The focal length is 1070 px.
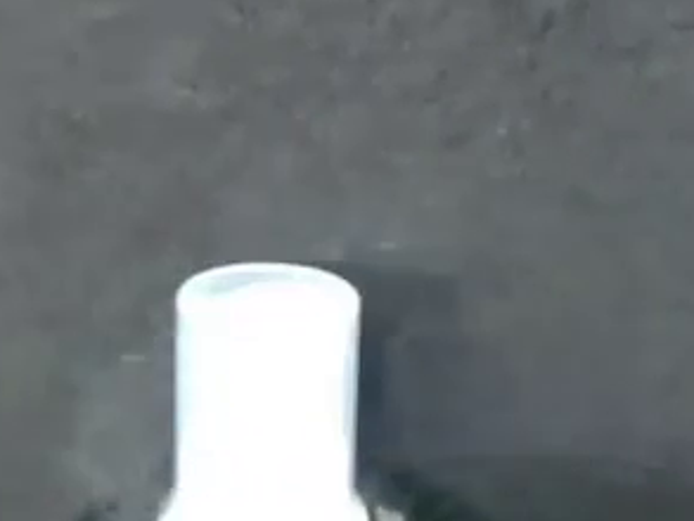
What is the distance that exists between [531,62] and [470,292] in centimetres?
2.4

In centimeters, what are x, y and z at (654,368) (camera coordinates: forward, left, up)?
(11.3, -3.2, -1.1)

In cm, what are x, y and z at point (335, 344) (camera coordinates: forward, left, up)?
(11.1, 0.1, -0.9)

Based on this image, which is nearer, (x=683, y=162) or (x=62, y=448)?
(x=683, y=162)

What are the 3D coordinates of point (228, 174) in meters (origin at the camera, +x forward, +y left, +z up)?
(0.110, 0.012, 0.009)

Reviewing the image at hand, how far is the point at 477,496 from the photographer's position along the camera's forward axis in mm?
122

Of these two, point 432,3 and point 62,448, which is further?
point 62,448

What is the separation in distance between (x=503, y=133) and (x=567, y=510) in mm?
45

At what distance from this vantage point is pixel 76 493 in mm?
127

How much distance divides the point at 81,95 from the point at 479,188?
0.133 ft

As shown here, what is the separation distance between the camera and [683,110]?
10.2 cm

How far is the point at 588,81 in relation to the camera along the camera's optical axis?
0.102 meters

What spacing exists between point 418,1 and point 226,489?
51 millimetres

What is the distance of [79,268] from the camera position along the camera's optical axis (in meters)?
0.116

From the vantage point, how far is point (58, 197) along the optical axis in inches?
4.44

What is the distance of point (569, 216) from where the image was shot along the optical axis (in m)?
0.108

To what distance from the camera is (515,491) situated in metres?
0.121

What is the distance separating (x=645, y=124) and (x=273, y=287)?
0.129ft

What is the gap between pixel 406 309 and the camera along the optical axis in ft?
0.373

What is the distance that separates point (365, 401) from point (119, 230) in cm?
3.2
